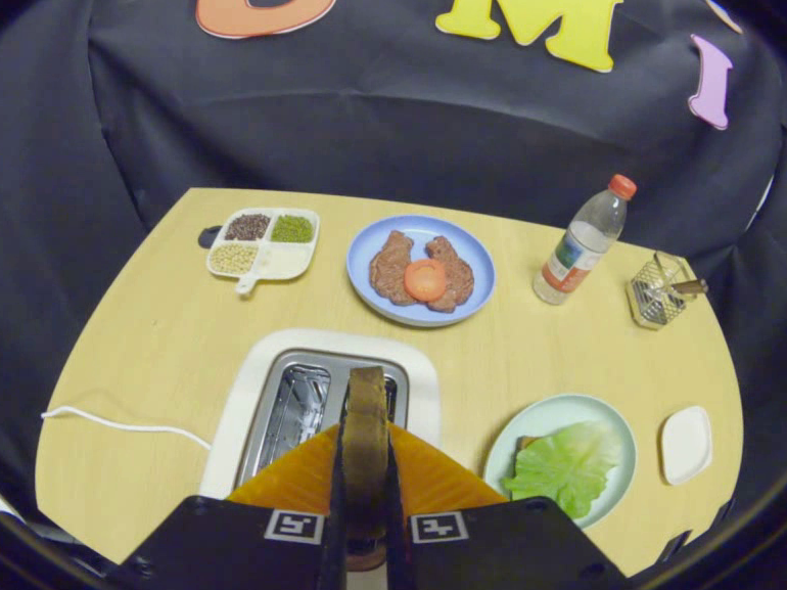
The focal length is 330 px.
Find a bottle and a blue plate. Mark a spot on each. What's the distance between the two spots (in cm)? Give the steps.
Bottle: at (592, 233), depth: about 33.3 cm
Blue plate: at (424, 228), depth: about 50.7 cm
Difference across the image: about 18.9 cm
Depth difference = 50.7 - 33.3 = 17.4 cm
Distance = sqrt(difference across the image^2 + depth difference^2) = sqrt(18.9^2 + 17.4^2) = 25.7 cm
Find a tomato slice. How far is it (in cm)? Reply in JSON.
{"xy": [424, 274], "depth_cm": 42.7}
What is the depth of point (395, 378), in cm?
18.5
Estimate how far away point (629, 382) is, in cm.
34.3
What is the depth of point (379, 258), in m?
0.454
